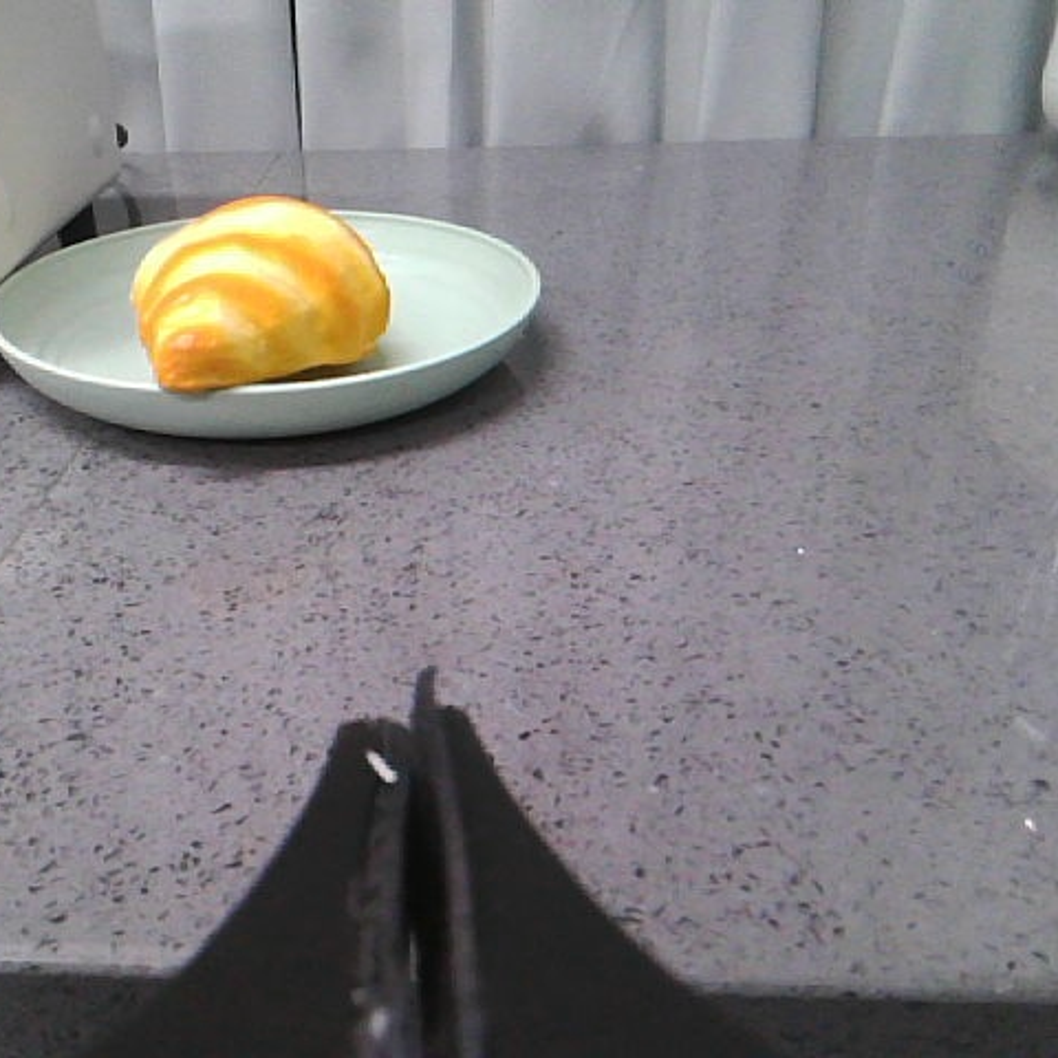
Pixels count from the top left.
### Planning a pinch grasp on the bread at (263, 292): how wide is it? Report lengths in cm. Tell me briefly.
In reality, the bread at (263, 292) is 7.5 cm wide.

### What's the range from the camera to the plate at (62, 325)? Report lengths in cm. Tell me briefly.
From where the picture was taken, the plate at (62, 325) is about 40.6 cm away.

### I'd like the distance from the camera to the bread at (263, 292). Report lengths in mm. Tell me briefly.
The distance from the camera to the bread at (263, 292) is 314 mm.

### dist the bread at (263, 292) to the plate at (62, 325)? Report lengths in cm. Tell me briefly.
As the crow flies, the bread at (263, 292) to the plate at (62, 325) is 12.6 cm.

